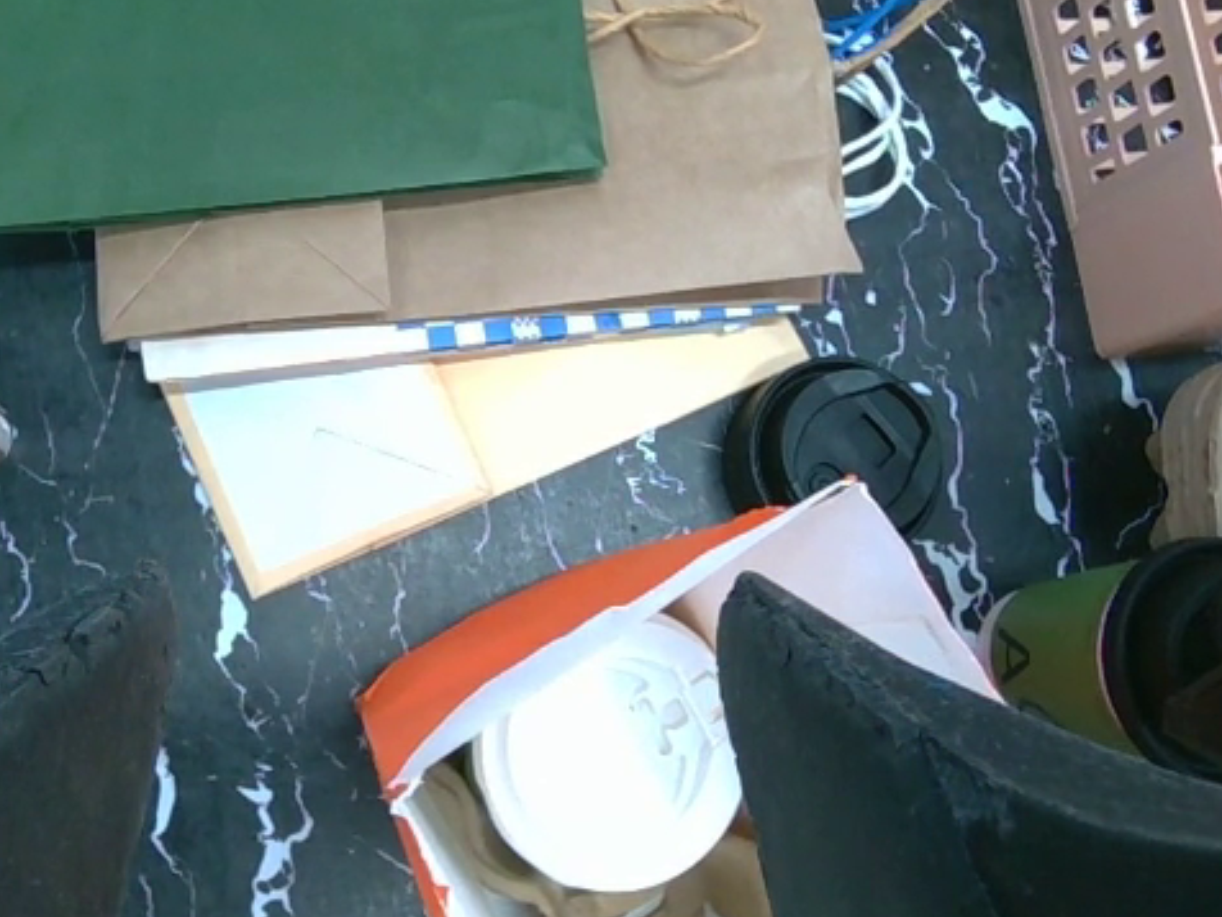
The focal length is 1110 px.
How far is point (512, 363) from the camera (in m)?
0.481
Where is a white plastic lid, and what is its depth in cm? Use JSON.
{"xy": [604, 766], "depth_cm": 34.0}
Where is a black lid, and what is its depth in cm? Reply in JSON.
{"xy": [830, 422], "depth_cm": 46.2}
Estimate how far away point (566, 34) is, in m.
0.451
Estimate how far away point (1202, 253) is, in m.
0.456
